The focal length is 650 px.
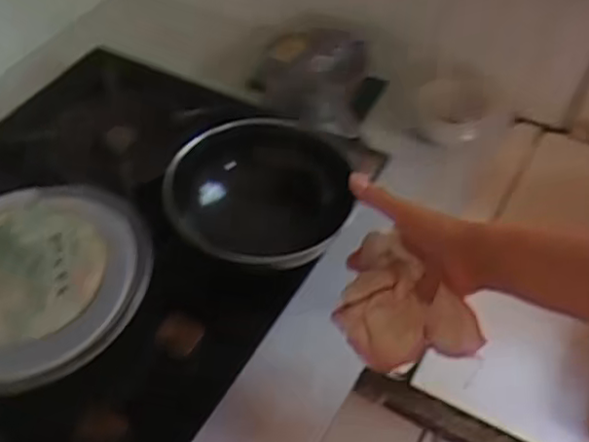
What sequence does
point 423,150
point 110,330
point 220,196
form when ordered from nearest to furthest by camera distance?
point 110,330 < point 220,196 < point 423,150

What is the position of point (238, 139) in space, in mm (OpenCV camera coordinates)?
(-62, -87, 708)

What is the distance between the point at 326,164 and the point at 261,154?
0.244ft

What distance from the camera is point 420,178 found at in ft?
3.104

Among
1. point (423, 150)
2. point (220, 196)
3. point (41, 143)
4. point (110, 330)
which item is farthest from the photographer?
point (423, 150)

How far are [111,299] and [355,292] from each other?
223 millimetres

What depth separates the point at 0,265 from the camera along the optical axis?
594 millimetres

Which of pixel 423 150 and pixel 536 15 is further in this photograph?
pixel 423 150

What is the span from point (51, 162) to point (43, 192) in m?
0.110

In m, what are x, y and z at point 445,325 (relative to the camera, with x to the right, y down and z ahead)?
(0.135, 0.096, 0.605)

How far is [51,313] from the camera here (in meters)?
0.563

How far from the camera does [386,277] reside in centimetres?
58.8

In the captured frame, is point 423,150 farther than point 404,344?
Yes

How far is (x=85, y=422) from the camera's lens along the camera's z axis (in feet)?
1.724

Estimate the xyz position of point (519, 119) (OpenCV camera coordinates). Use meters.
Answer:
(0.317, -0.143, 0.985)

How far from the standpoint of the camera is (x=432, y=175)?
0.955m

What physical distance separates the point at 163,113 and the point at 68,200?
197 millimetres

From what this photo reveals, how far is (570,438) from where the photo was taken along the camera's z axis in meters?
0.776

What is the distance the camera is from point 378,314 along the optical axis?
0.582 metres

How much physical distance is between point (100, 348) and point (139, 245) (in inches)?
4.87

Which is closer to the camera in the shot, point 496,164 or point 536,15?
point 536,15

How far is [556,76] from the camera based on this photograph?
915 mm

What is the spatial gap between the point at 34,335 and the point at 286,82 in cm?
54.1
